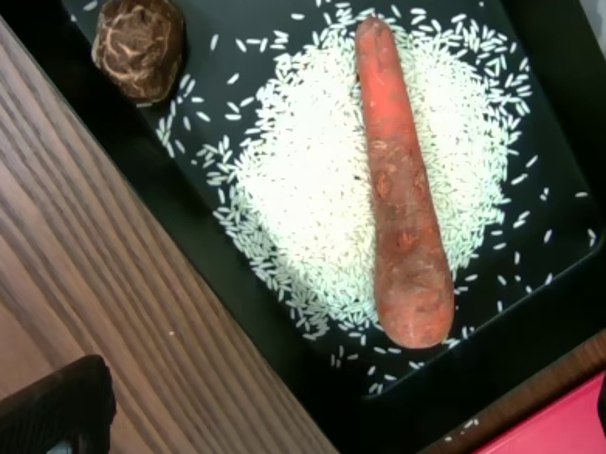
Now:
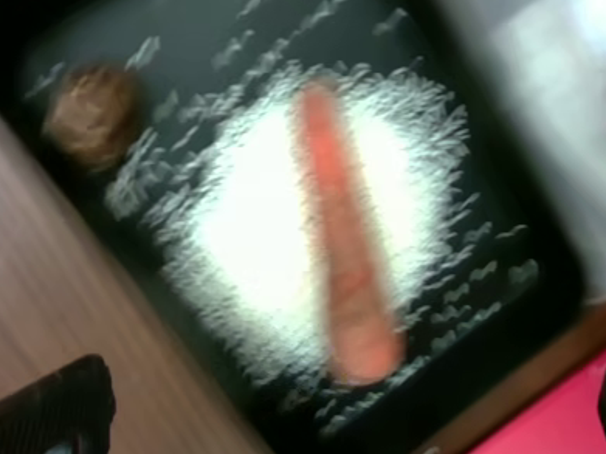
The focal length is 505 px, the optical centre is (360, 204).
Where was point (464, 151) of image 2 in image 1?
[524, 109]
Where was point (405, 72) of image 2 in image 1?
[463, 19]
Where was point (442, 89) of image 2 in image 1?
[503, 40]
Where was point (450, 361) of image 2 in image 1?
[501, 331]
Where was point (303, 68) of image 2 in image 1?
[354, 11]
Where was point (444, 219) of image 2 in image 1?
[498, 183]
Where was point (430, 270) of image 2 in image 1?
[480, 237]
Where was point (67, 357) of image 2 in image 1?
[104, 311]
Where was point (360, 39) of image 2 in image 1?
out of view
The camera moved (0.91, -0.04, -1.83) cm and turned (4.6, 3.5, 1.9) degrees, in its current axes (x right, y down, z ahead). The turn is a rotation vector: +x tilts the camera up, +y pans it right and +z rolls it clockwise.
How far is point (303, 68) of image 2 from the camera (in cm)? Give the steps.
Same point in image 1: (354, 11)
Lens distortion: small
Corrected for the turn = (354, 11) rotated by (-4.6, -3.5, -1.9) degrees = (318, 56)
Disparity in x = 318 - 303 = 15 px
Pixels from centre = 318 - 360 = -42 px
Depth = (focal length * move right - pixels from centre * move ahead) / disparity = (505 * 0.91 - (-42) * (-1.83)) / 15 = (459.55 - 76.86) / 15 = 382.69 / 15 = 25.5 cm
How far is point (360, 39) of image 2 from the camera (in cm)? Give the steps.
Same point in image 1: out of view, so can't triangulate
Depth by eye ≈ 25.1 cm
